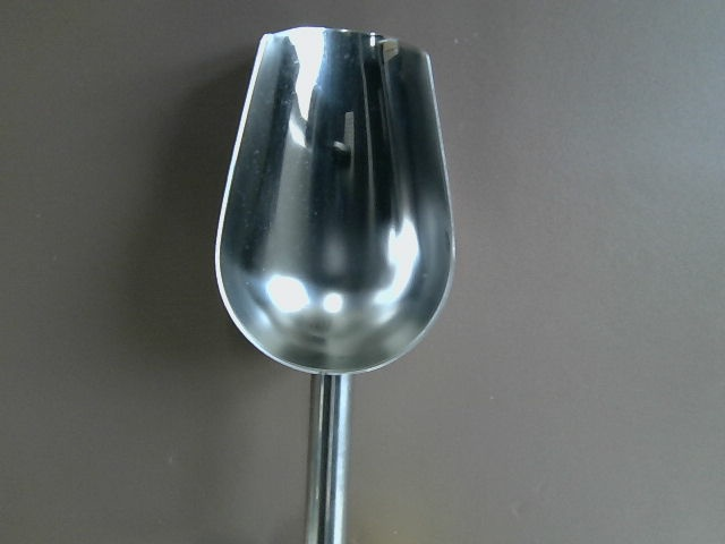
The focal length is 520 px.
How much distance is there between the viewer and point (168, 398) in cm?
26.6

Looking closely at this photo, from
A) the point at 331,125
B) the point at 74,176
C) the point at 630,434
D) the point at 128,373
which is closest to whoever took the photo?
the point at 331,125

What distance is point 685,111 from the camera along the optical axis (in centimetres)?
25.2

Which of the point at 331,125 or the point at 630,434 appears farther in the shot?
the point at 630,434

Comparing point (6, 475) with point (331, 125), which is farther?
point (6, 475)

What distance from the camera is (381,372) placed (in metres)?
0.270

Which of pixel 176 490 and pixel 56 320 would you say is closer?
pixel 56 320

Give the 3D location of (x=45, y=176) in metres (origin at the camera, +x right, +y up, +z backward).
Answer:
(-0.147, 0.044, -0.242)

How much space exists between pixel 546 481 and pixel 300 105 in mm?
238

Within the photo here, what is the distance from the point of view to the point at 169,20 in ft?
0.761

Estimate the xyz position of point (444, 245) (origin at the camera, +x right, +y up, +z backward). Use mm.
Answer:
(29, 9, -189)

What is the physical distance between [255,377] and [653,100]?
237 millimetres

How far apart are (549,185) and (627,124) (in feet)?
0.152

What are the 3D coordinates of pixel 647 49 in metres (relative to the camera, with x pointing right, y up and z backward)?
(0.133, 0.104, -0.246)

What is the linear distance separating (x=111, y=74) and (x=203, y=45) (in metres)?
0.043

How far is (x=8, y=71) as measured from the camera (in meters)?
0.232

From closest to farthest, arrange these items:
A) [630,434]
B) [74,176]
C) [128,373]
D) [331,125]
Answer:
[331,125], [74,176], [128,373], [630,434]

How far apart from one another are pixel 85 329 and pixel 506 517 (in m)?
0.244

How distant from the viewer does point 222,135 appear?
0.797ft

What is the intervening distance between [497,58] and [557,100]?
0.115ft

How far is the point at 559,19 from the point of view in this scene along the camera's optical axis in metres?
0.241

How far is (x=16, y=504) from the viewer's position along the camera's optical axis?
0.896ft

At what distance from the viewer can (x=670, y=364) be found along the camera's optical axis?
279 millimetres
